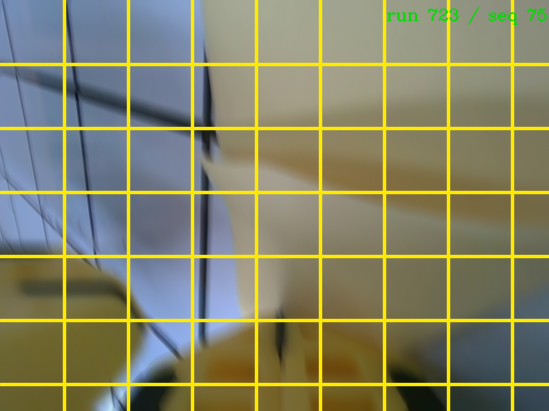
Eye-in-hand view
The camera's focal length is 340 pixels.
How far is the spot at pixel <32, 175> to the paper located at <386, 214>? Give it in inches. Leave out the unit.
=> 10.9
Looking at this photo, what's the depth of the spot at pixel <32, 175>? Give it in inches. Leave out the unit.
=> 9.9
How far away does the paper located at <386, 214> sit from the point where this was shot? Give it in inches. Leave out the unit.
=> 2.7
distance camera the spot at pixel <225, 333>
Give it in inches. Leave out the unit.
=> 3.1
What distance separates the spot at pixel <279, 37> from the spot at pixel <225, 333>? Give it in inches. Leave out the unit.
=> 2.7
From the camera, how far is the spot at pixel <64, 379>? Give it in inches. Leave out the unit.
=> 2.5
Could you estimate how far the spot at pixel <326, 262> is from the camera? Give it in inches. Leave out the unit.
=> 3.2
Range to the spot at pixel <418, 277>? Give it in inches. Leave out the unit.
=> 2.6
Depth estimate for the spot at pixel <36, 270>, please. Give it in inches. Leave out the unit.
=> 3.3
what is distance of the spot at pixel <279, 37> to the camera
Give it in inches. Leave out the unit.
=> 3.0
